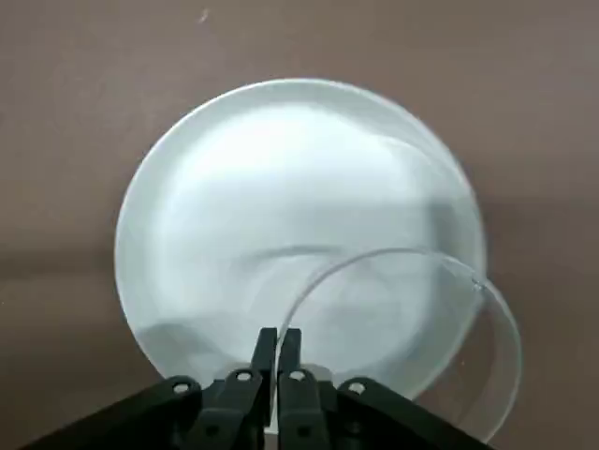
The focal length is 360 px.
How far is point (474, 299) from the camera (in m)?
0.18
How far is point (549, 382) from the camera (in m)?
0.21
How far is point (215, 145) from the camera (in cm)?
18.0
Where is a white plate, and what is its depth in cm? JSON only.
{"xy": [285, 177], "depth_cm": 18.4}
